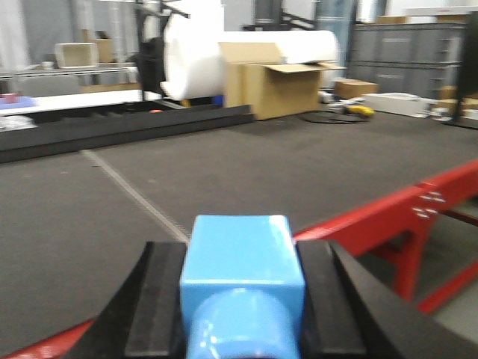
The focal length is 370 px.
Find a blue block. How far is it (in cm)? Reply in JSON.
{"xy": [243, 284], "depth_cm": 8.8}
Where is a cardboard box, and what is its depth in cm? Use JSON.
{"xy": [278, 90], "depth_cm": 165.3}
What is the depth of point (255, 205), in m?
0.864
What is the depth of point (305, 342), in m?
0.085
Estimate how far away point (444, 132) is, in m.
1.460
